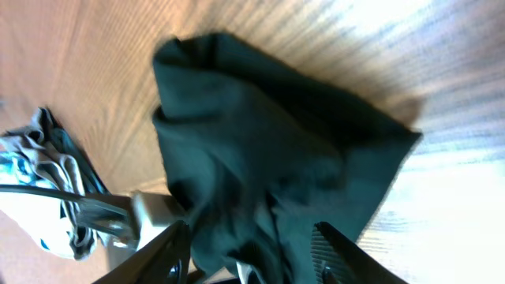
Would you say the garment at [282, 153] is left or right of the gripper?
Answer:
right
How far does the TCP still need to travel forward to reach the level of the garment at [282, 153]? Give it in cm.
Answer:
about 8.4 cm
